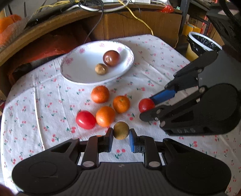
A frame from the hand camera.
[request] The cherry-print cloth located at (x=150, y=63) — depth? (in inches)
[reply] roughly 11.0 inches
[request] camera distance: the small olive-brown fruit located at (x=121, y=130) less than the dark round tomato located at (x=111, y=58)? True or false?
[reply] true
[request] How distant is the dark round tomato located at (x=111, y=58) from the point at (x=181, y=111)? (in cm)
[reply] roughly 19.5 centimeters
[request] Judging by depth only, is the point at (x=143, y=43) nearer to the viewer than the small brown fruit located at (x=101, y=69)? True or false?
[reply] false
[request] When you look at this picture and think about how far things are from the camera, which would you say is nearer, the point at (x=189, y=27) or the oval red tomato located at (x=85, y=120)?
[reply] the oval red tomato located at (x=85, y=120)
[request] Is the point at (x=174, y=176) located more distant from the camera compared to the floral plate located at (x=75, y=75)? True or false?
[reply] false
